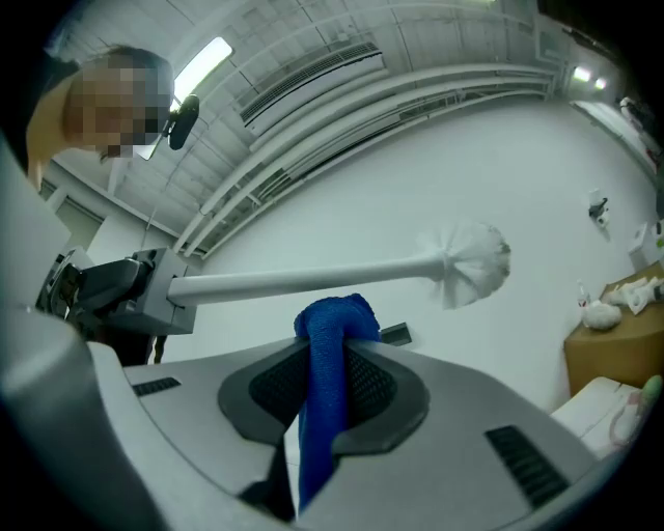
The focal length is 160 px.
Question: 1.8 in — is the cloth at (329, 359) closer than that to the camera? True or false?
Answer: False

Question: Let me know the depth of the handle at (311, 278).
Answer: Close to 11 cm.

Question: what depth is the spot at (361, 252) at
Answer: Estimated at 93 cm.

